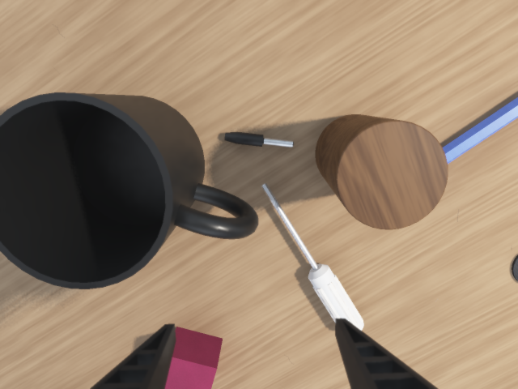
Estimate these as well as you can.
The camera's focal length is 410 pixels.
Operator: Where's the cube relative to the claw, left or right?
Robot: left
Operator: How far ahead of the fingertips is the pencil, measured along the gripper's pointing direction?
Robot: ~11.5 cm
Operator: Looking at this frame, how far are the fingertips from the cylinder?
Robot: ~8.3 cm
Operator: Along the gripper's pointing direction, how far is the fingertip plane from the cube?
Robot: ~10.0 cm
